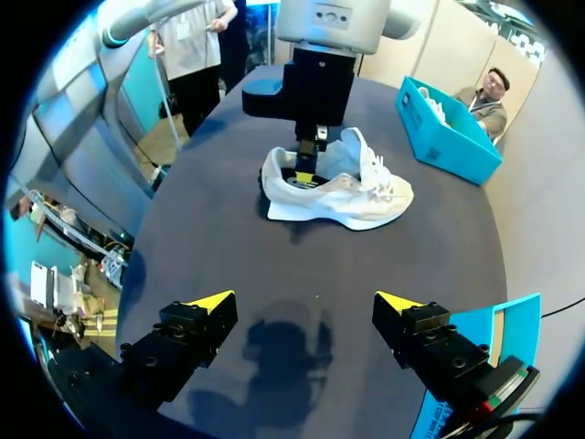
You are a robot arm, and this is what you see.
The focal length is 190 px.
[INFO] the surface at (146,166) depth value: 53.3 in
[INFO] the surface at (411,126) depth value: 18.9 in
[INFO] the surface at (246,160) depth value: 16.0 in
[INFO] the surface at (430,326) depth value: 2.7 in
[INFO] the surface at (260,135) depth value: 17.6 in
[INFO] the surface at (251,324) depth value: 10.4 in
